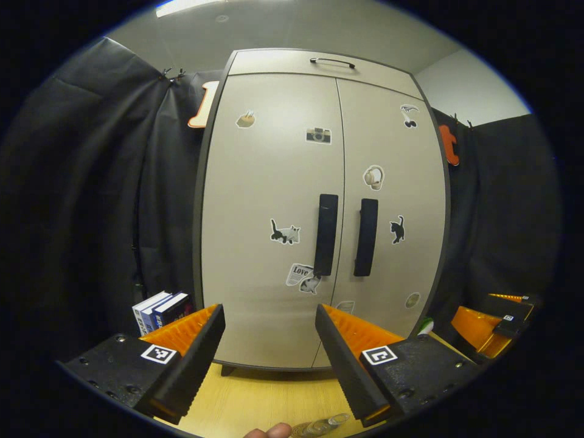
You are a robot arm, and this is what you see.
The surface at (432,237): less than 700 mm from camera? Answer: Yes
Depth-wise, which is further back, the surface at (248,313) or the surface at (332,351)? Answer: The surface at (248,313).
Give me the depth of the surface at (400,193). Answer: 327 mm, roughly.
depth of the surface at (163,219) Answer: I'd say 619 mm.
